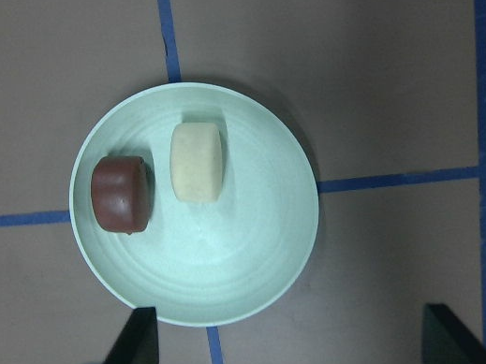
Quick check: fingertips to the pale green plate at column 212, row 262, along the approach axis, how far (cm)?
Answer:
21.1
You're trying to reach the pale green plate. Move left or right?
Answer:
left
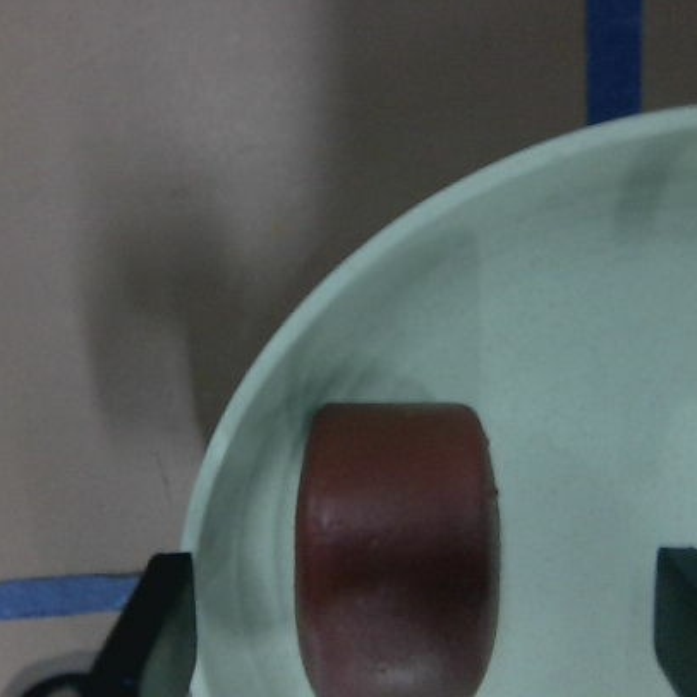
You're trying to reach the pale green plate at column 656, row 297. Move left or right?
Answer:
right
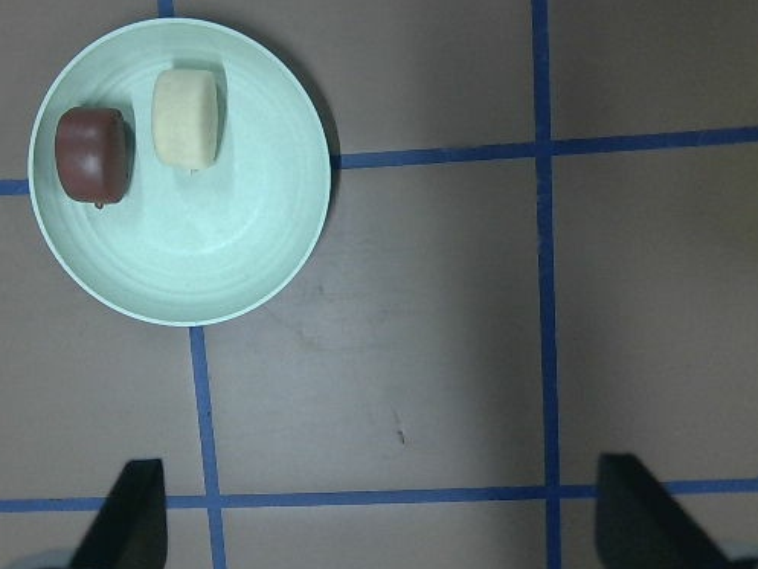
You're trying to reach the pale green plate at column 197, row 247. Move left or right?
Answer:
left
